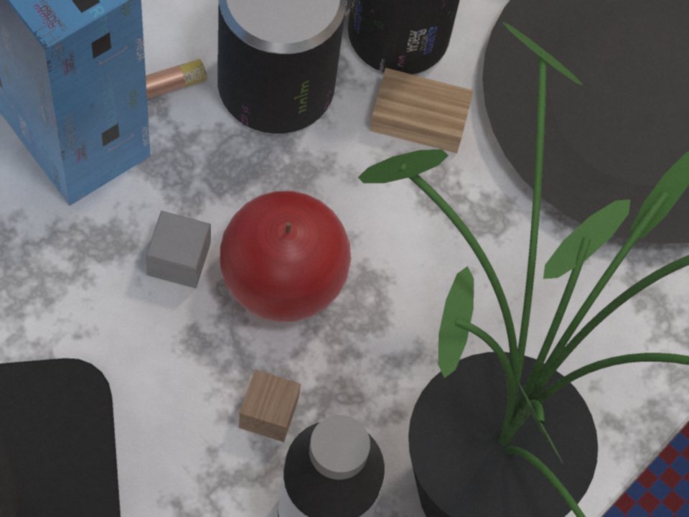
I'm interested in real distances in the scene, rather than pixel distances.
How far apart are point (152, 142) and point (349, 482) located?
0.299 metres

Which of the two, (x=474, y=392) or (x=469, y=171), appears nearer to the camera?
(x=474, y=392)

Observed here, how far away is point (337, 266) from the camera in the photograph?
104.8 centimetres

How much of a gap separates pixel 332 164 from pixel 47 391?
22.7 centimetres

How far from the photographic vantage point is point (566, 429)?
0.980 meters

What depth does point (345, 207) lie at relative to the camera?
3.686ft

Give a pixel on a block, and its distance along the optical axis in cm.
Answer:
(421,110), 112.9 cm

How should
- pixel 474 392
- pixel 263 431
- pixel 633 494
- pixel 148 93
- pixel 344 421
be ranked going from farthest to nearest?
pixel 633 494 → pixel 148 93 → pixel 263 431 → pixel 474 392 → pixel 344 421

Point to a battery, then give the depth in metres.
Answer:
[175, 77], 1.135 metres

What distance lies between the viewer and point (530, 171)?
112.4cm

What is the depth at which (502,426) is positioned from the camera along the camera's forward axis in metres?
0.971

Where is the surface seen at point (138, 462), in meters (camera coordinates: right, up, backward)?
(-0.118, -0.117, -1.051)

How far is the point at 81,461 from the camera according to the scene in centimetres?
103.8

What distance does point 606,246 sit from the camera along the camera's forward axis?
1.126 meters

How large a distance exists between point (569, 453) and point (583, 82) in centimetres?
29.0

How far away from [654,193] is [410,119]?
0.883 ft

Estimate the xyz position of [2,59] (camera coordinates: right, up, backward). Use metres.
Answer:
(-0.194, 0.113, -1.036)

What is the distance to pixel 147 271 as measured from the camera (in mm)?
1090
